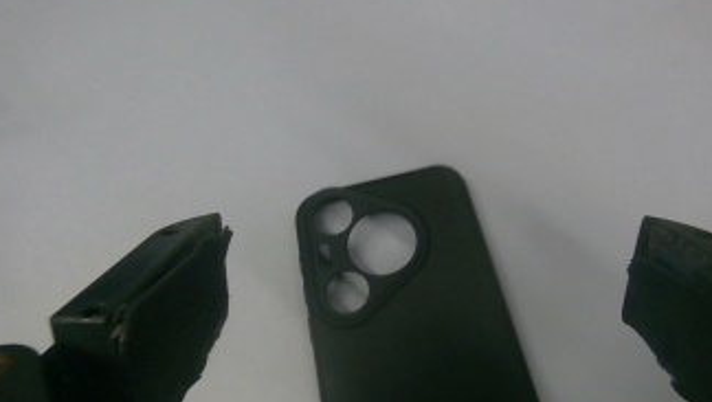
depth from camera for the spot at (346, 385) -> 17.4 cm
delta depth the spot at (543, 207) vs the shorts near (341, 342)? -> No shorts in view
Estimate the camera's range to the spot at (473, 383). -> 16.6 cm
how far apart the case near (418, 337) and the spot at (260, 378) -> 6.6 cm
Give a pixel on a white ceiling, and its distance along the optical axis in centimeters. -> Not in frame
